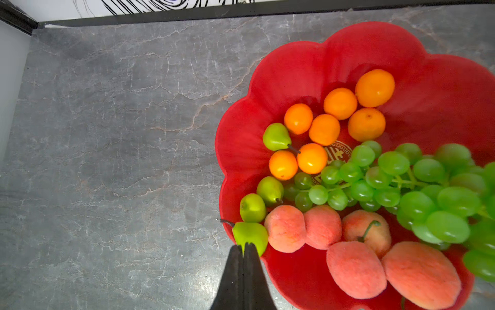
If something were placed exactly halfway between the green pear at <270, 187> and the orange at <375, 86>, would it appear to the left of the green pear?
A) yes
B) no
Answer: B)
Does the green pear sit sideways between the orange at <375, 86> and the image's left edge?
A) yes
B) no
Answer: A)
